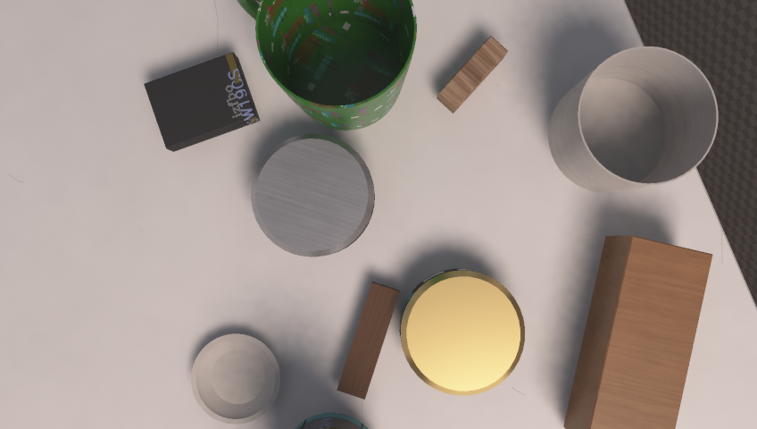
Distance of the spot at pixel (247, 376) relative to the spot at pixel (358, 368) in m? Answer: 0.082 m
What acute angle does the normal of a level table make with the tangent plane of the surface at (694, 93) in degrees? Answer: 0°
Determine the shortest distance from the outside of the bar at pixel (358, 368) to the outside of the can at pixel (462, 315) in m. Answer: 0.006 m
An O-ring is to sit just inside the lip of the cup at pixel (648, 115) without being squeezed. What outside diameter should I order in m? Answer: 0.084 m
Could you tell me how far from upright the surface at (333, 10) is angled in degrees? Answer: 3°
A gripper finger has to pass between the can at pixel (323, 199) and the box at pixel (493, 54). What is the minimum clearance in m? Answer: 0.072 m
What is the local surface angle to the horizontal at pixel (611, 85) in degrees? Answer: 0°
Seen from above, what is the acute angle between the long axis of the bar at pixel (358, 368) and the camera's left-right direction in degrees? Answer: 72°
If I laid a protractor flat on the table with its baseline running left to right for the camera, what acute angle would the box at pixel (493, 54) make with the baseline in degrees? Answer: 48°
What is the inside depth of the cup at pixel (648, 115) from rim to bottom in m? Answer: 0.075 m
